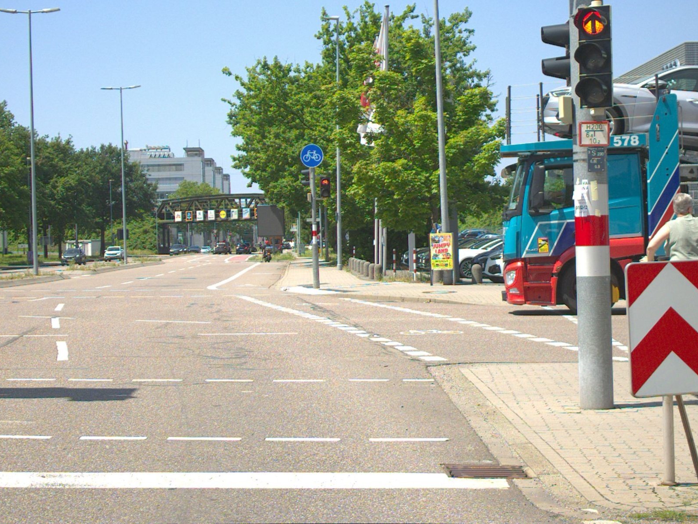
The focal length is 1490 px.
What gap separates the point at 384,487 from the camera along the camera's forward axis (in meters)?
8.93

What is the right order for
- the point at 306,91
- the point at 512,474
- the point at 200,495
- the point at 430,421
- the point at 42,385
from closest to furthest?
the point at 200,495
the point at 512,474
the point at 430,421
the point at 42,385
the point at 306,91

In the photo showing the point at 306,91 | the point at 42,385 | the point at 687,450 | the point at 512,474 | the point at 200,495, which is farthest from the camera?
the point at 306,91

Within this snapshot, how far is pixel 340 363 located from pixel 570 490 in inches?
316

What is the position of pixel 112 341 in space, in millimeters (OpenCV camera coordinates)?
(-3164, 1059, 20014)

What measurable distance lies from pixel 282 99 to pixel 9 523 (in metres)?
64.5

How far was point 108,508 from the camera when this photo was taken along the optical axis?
822 cm

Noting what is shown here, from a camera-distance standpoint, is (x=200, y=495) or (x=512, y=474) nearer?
(x=200, y=495)

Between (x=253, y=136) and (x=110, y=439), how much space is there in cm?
5957

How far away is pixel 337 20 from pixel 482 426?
61.7 meters

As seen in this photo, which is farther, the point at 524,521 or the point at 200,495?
the point at 200,495

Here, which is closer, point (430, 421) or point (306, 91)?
point (430, 421)

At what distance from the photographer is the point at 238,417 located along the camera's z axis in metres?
12.1

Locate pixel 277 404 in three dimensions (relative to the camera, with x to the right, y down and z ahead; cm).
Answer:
(-63, 123, 1306)

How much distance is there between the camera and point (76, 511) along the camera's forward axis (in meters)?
8.04

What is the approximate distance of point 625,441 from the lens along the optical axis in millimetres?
10681

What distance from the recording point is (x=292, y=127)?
71.6 metres

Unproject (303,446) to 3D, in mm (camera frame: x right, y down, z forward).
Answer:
(-322, 1291, 10529)

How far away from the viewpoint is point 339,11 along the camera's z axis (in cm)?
7205

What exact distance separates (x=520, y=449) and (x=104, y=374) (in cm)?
615

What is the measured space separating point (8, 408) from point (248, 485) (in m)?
4.26

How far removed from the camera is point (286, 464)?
971 cm

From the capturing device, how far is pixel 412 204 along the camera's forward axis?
3954 cm
